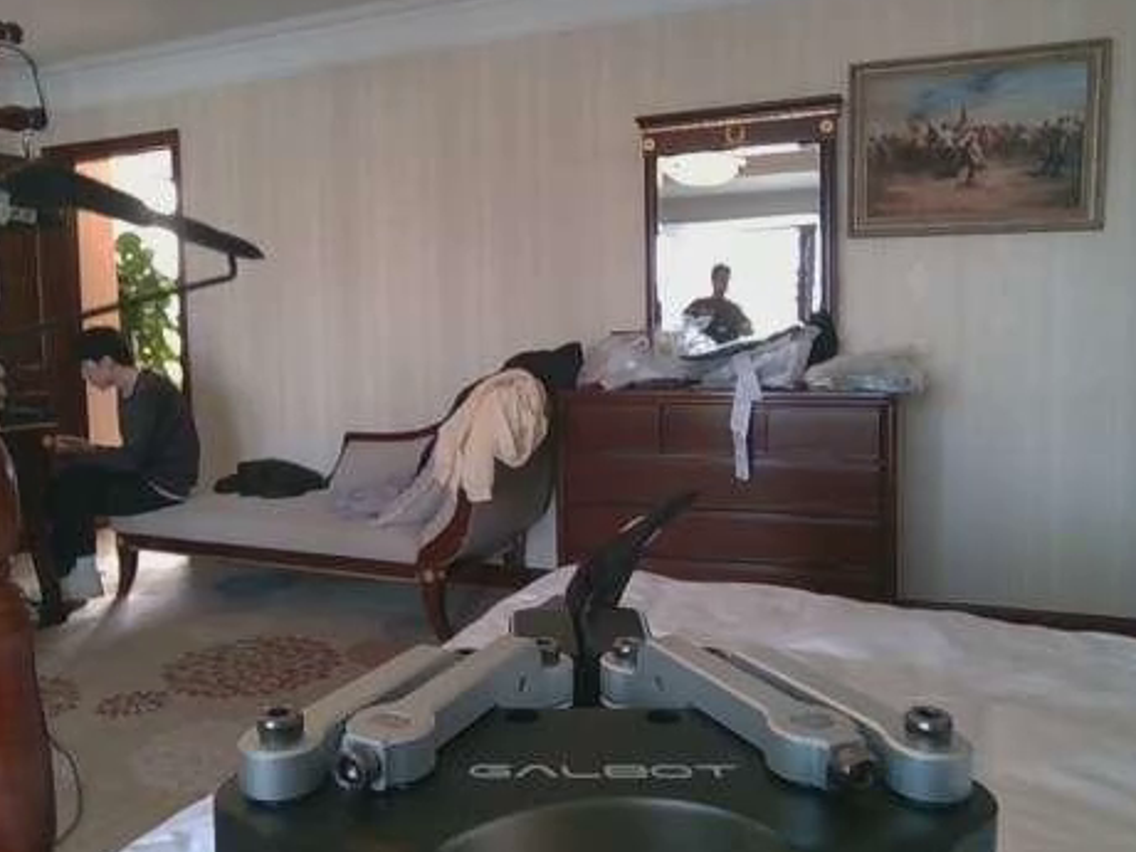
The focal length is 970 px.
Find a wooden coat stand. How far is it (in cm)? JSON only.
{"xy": [3, 801], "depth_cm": 99.6}
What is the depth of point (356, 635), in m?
3.571
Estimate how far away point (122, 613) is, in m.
3.893
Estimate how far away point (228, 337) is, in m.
4.751
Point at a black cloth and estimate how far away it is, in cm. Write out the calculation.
Pixel: (156, 450)
Edges: (137, 474), (169, 381)
Size in pixels = sqrt((169 - 137)**2 + (474 - 381)**2) = 98 px
Physical size ~ 41.3 cm
Distance from the camera = focal length * physical size / size in pixels = 970 * 41.3 / 98 = 408.8 cm
